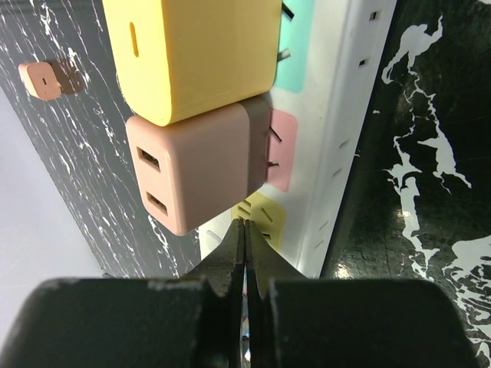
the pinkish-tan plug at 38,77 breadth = 0.039 m.
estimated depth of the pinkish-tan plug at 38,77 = 0.355 m.
